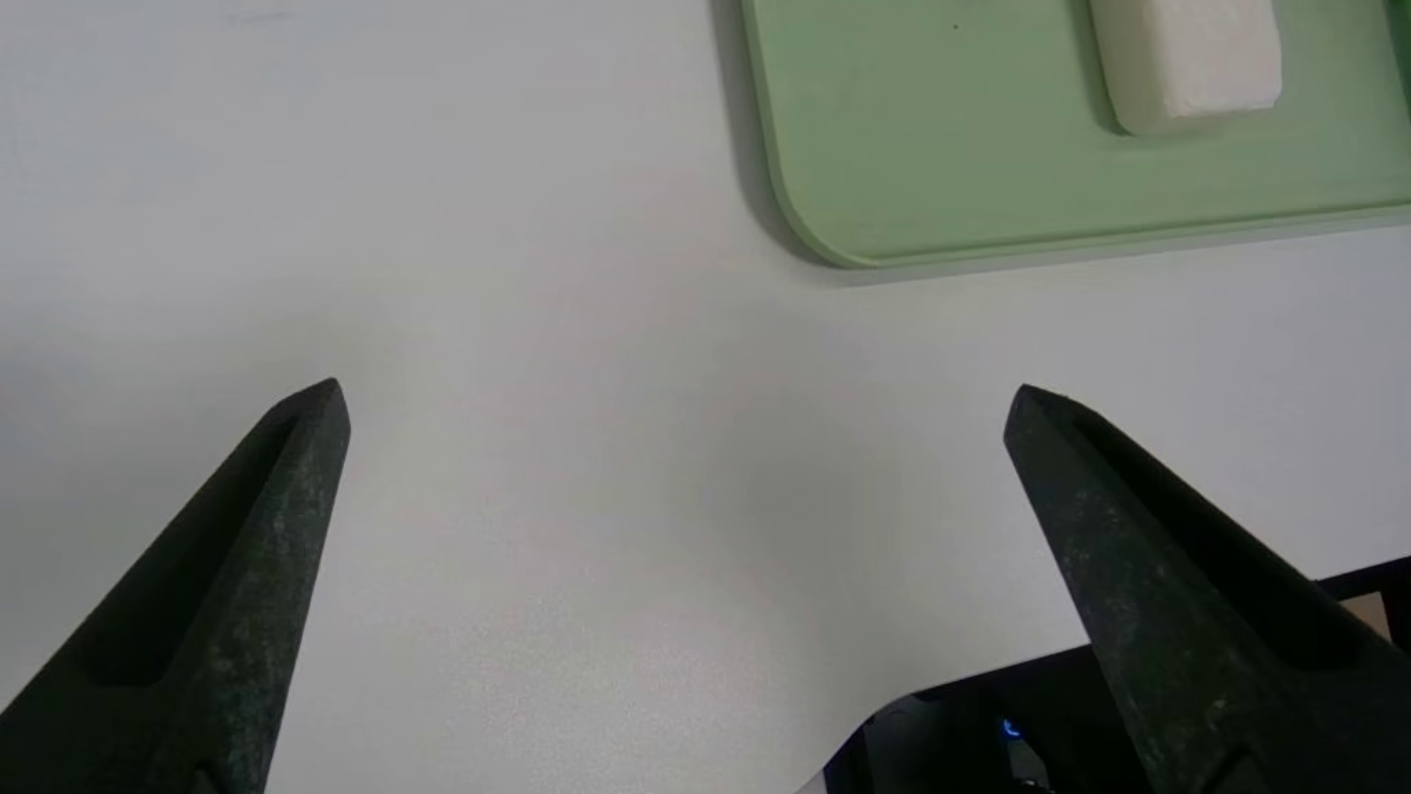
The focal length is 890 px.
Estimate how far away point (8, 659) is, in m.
0.226
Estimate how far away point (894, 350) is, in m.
0.303
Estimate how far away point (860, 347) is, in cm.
30.0
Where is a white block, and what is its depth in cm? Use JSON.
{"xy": [1179, 25], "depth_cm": 31.0}
